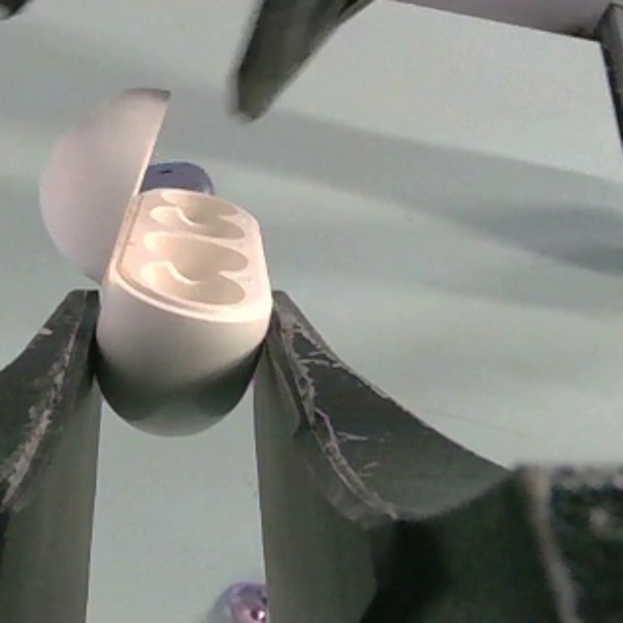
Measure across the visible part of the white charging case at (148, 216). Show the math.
Real size: about 4.9 cm
Endpoints: (109, 101), (218, 419)
Size in pixels = sqrt((218 - 109)^2 + (419 - 101)^2) = 336 px
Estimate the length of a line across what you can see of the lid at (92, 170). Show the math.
Real size: about 1.3 cm
Endpoints: (52, 154), (136, 188)
Size in pixels = sqrt((136 - 52)^2 + (188 - 154)^2) = 91 px
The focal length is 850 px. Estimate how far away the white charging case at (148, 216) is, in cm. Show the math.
Distance = focal length * real size / size in pixels = 850 * 4.9 / 336 = 12.4 cm
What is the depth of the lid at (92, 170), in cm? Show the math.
Distance = focal length * real size / size in pixels = 850 * 1.3 / 91 = 12.1 cm
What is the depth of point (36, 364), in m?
0.105
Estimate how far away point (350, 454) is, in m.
0.077
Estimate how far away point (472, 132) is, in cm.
68.4
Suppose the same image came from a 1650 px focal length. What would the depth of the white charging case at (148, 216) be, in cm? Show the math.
Distance = focal length * real size / size in pixels = 1650 * 4.9 / 336 = 24.1 cm
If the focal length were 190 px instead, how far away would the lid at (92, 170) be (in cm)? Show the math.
Distance = focal length * real size / size in pixels = 190 * 1.3 / 91 = 2.7 cm
